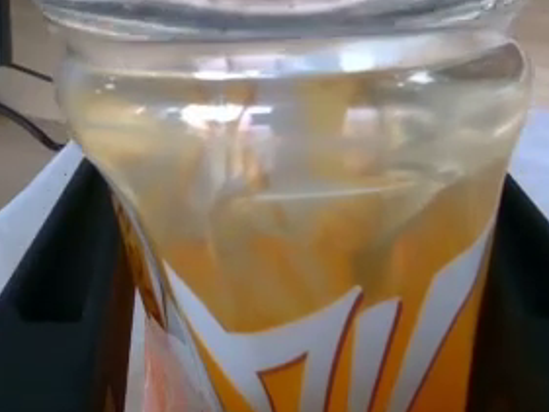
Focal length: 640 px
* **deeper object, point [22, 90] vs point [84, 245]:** point [22, 90]
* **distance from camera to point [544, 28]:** 371 millimeters
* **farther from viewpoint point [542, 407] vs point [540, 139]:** point [540, 139]
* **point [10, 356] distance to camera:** 77 millimeters
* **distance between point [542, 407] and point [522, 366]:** 6 millimeters
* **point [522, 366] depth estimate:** 80 millimeters
